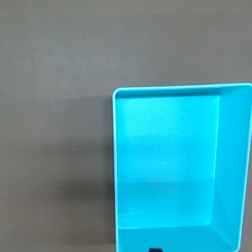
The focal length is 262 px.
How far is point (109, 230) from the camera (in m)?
0.599
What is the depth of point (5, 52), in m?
0.513
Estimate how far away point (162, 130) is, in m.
0.551
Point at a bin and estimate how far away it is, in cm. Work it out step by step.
Pixel: (235, 172)
Edge pixels: (114, 172), (247, 169)
Span in pixels = sqrt((247 - 114)**2 + (172 - 169)**2) = 133 px
Physical span ~ 25.3 cm
Depth = focal length * physical span / span in pixels = 262 * 25.3 / 133 = 49.8 cm
